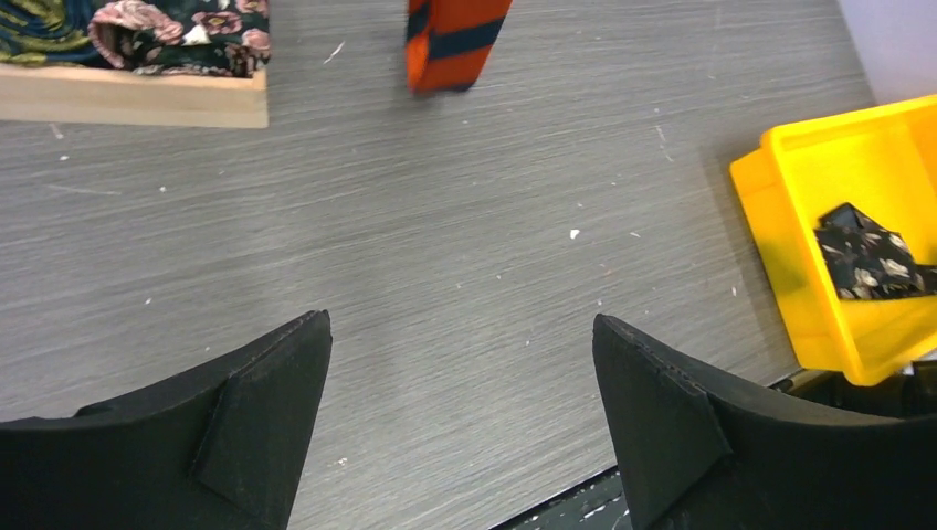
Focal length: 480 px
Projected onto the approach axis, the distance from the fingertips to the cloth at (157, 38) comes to seven inches.
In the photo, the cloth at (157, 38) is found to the left of the gripper.
